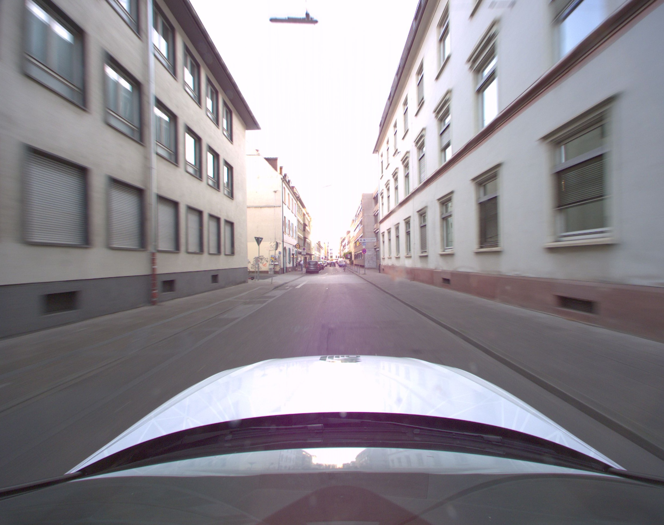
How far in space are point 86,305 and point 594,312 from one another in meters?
11.6

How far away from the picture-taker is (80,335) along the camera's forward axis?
5222 mm

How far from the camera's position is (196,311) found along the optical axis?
8.20 meters

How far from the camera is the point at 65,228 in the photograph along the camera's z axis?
5.96 m

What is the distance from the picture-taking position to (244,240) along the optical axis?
17.3 meters

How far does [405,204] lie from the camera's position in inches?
714

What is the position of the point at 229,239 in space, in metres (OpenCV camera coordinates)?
(-6.56, -1.32, 15.20)

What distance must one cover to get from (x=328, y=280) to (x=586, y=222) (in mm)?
15394

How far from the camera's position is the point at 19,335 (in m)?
4.98

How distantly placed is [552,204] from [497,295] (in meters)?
3.10

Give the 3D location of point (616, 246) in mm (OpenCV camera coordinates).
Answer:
(5226, -262, 4641)

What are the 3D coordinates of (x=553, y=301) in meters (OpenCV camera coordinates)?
(5.17, 0.96, 5.92)

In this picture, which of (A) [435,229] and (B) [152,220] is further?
(A) [435,229]

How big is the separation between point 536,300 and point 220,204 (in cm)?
1435

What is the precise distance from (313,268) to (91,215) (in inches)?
1083

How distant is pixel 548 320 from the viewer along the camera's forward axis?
5410 mm

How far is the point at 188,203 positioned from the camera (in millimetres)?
10773

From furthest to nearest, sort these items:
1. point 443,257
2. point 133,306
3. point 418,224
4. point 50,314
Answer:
point 418,224, point 443,257, point 133,306, point 50,314

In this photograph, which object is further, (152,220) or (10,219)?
(152,220)

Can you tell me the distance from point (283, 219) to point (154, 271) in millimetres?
22202

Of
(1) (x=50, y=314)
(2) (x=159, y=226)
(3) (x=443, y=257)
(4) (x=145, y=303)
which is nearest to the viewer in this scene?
(1) (x=50, y=314)

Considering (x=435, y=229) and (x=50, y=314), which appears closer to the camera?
(x=50, y=314)

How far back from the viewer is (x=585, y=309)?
5235 millimetres
